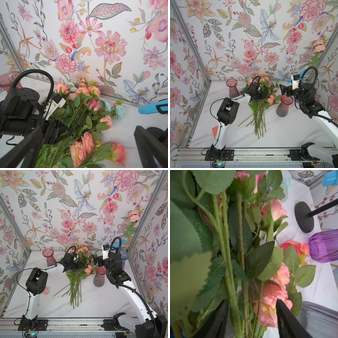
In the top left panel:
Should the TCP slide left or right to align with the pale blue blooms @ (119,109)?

right

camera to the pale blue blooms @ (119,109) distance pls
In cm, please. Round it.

44

